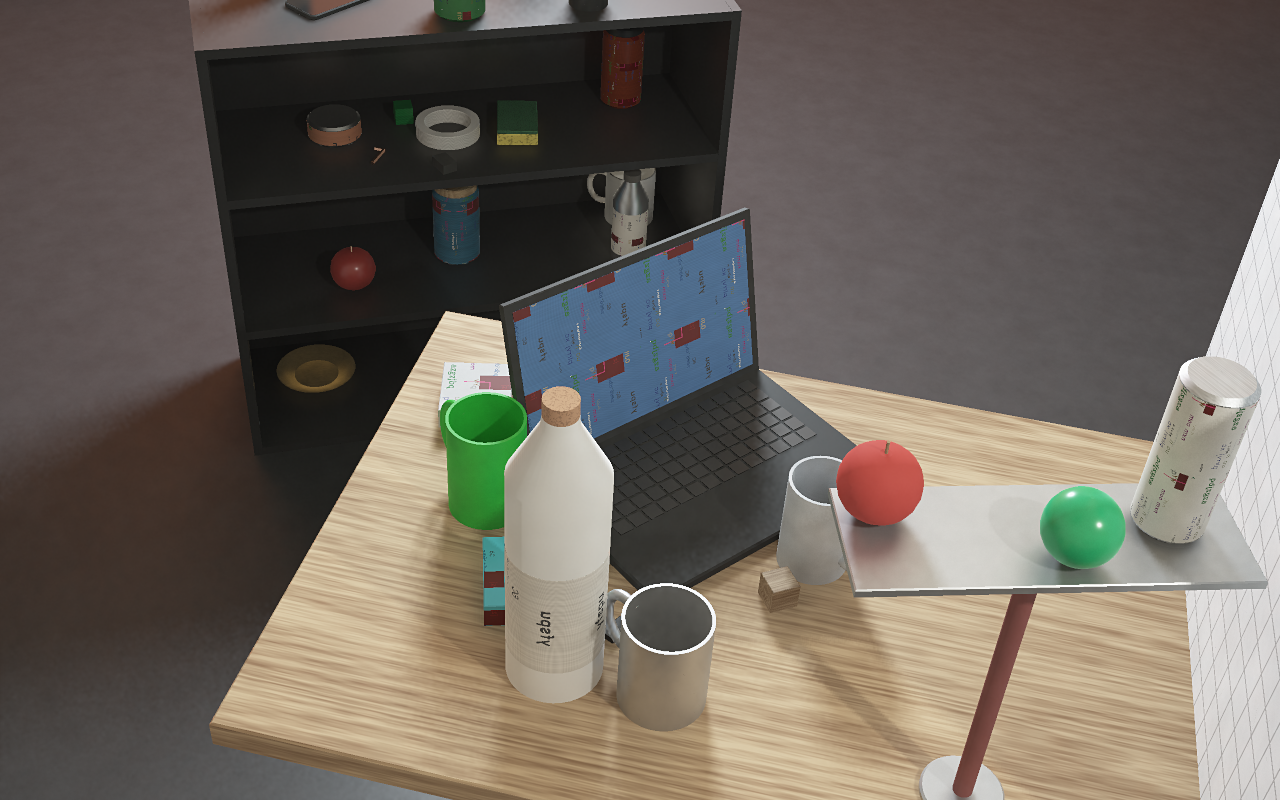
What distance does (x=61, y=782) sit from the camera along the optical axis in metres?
2.048

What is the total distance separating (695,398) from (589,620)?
1.395ft

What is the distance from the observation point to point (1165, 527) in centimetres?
104.7

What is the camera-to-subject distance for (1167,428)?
1.014 m

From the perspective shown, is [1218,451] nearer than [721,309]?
Yes

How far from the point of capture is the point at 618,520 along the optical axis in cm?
147.3

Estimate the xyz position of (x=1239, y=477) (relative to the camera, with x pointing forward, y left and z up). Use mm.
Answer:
(1338, -537, -69)

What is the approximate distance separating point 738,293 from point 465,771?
2.011 feet

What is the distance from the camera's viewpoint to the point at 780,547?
1.441 metres

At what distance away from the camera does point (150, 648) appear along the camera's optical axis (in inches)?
88.08

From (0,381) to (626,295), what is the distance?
5.381 feet

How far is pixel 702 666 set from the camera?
1.259m

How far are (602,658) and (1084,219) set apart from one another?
7.618 ft

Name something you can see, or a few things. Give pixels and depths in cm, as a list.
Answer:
- laptop [671, 398]: 160.3 cm
- ball [1082, 527]: 99.9 cm

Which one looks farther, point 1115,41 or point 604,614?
point 1115,41

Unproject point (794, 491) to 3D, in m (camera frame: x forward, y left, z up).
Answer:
(1.383, -0.143, -0.085)

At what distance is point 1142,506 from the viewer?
1056mm

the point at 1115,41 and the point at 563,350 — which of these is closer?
the point at 563,350
